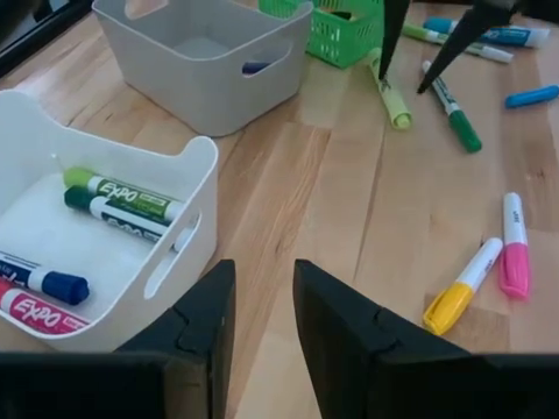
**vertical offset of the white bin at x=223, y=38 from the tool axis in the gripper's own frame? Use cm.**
Move the gripper 9.8 centimeters up.

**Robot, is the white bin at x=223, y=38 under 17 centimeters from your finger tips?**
no

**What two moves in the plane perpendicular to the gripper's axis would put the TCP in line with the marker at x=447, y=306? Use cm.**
The gripper should go 11.4 centimeters right and 6.9 centimeters down.

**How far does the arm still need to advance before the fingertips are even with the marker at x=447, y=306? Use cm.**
Around 8.9 centimeters to go.

